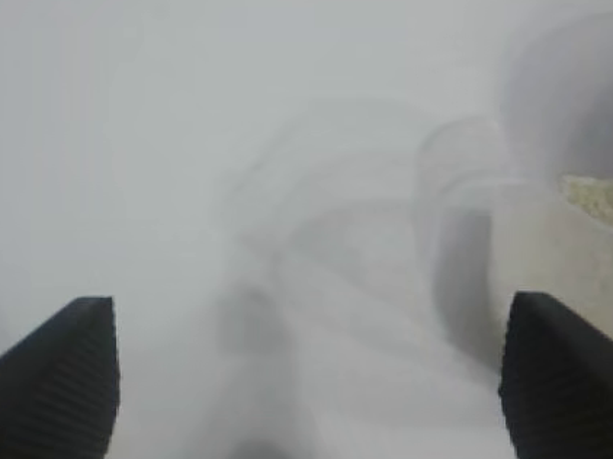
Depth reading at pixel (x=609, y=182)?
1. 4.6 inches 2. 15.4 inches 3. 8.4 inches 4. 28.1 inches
3. 8.4 inches
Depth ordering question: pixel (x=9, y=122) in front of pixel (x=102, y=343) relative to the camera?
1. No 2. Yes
1. No
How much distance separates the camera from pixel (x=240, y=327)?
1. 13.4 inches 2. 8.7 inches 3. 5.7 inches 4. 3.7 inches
2. 8.7 inches
